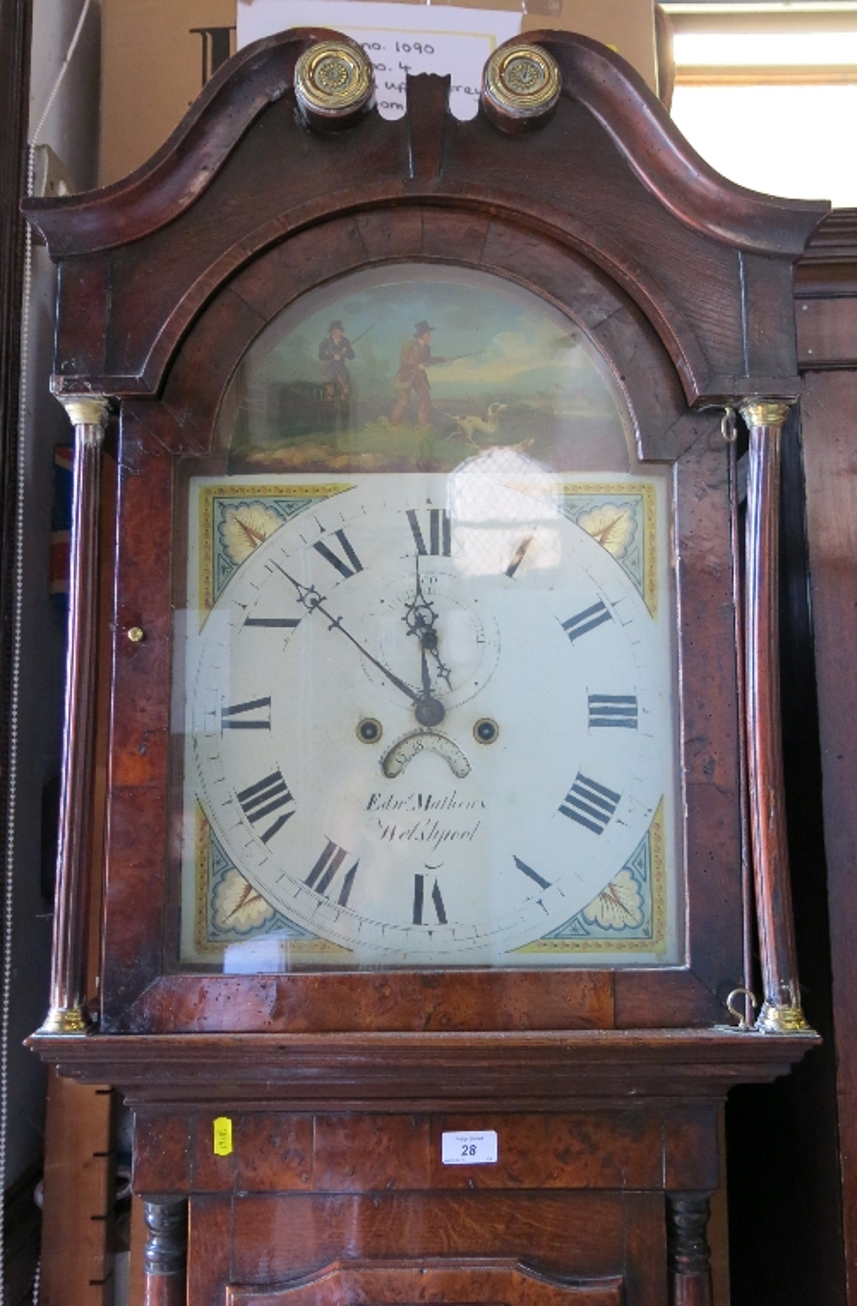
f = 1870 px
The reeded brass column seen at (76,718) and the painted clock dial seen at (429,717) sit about 0.23 meters from each other.
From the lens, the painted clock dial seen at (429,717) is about 1.26 meters away.
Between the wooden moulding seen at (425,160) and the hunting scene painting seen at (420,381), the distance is 0.15 meters.
